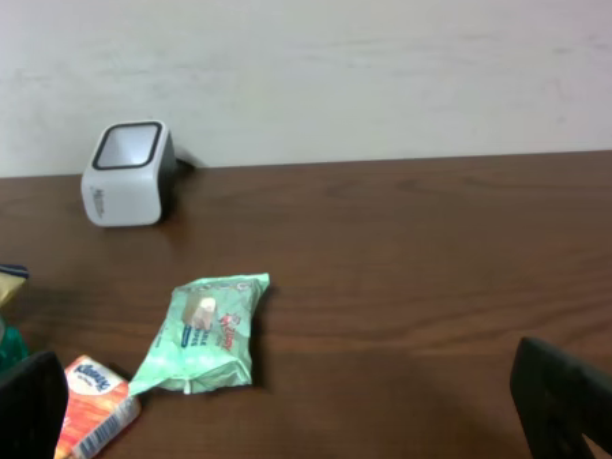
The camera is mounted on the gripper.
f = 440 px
nearest to cam (the surface at (15, 112)|the surface at (503, 297)): the surface at (503, 297)
nearest to cam (the surface at (400, 304)|the surface at (198, 79)): the surface at (400, 304)
nearest to cam (the surface at (387, 270)|the surface at (350, 207)): the surface at (387, 270)
the surface at (513, 274) range from camera: 38.7 cm
